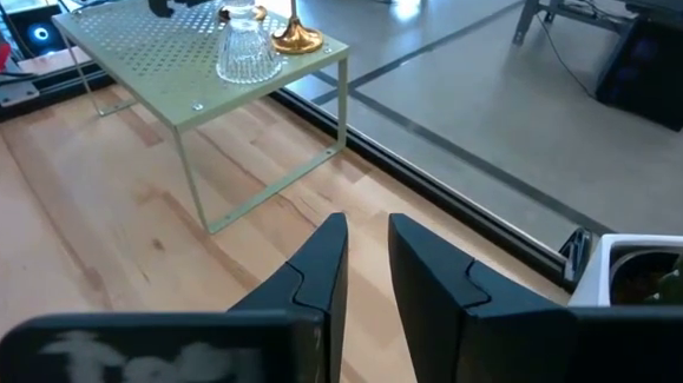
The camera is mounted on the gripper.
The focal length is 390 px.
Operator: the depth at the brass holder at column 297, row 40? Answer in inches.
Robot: It's 17.6 inches away.
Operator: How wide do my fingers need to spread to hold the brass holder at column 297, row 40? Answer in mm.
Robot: Roughly 48 millimeters.
